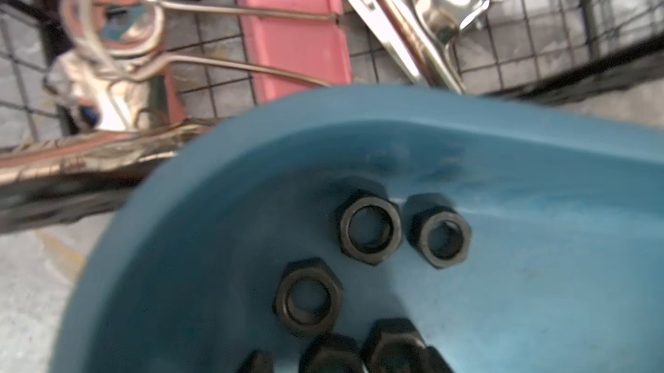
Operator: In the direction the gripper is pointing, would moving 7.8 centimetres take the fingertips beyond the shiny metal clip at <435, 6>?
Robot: yes
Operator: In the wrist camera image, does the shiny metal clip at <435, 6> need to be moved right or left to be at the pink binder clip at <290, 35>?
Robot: left
